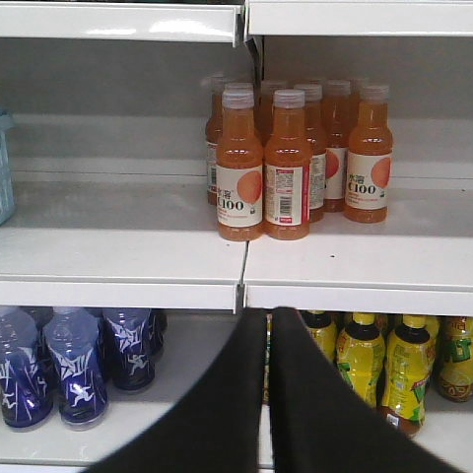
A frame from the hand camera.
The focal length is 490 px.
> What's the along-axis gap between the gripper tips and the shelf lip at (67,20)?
386 mm.
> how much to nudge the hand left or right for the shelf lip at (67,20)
179 mm left.
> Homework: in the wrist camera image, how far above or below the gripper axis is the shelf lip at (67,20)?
81 mm up.
